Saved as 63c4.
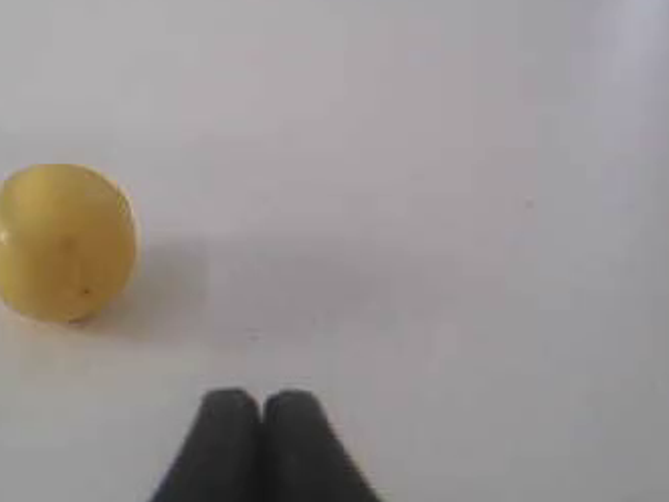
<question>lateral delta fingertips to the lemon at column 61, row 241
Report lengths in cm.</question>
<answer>Left by 6.2 cm.</answer>
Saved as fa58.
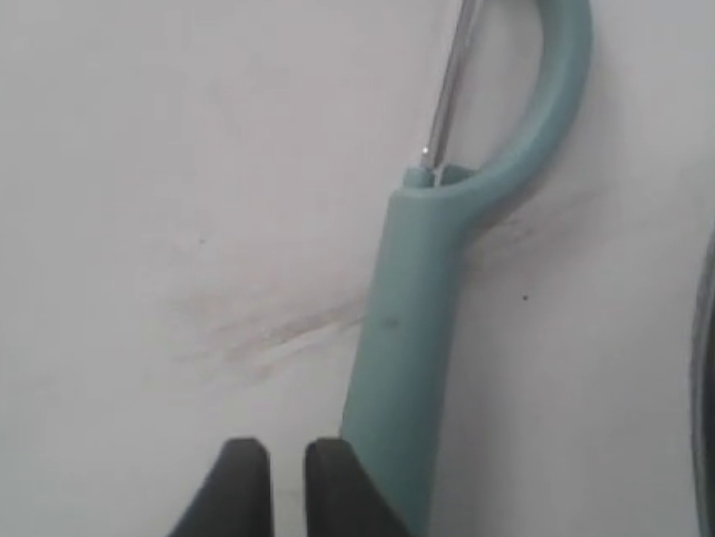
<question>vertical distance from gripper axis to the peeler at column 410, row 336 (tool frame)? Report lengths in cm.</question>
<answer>Up by 0.4 cm.</answer>
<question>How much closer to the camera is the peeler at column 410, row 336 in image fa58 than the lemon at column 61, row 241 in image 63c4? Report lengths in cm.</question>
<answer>17.5 cm.</answer>
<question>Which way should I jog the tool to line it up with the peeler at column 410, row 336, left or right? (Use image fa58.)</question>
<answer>Right.</answer>
